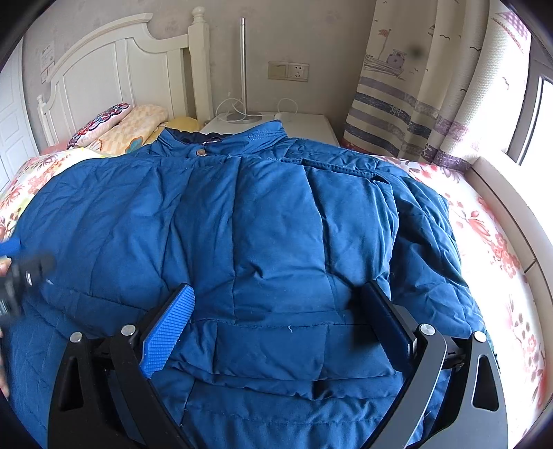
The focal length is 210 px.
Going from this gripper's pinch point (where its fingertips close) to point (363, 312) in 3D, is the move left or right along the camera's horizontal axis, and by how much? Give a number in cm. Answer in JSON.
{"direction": "right", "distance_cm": 4.2}

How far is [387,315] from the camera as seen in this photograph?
7.5 cm

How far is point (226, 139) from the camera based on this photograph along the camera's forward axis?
0.754 ft

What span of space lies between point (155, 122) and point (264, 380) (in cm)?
100.9

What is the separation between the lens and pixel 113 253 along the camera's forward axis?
10.0cm

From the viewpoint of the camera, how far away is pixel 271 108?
0.84 m

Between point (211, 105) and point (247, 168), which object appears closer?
point (247, 168)

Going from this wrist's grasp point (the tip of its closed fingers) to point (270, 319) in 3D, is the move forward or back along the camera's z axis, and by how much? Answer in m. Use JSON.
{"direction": "back", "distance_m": 0.039}

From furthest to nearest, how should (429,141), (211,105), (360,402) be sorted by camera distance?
(211,105) → (429,141) → (360,402)

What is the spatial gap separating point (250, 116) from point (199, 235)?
83.8 cm

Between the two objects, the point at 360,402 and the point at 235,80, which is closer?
the point at 360,402

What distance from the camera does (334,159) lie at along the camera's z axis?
0.23 m

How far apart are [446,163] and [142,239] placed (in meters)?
0.42

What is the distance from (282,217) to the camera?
111mm

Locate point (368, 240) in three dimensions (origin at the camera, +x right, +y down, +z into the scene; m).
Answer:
(0.049, 0.006, 0.108)

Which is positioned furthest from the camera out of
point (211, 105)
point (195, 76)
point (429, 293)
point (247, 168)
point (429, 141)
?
point (211, 105)

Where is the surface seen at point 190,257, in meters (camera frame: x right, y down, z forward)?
(-0.047, 0.016, 0.107)

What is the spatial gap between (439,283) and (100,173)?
0.981 feet

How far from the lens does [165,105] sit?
796mm

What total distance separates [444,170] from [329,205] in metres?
0.30

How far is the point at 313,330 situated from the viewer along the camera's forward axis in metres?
0.09

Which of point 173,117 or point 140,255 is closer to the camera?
point 140,255

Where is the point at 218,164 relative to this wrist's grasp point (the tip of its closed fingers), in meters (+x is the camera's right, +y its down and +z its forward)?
(-0.045, -0.084, 0.018)

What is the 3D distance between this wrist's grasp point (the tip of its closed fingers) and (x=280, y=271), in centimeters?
3.6

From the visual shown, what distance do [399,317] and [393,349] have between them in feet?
0.04

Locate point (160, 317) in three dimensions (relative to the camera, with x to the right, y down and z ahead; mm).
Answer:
(-47, 35, 70)

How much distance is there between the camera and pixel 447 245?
0.409 feet
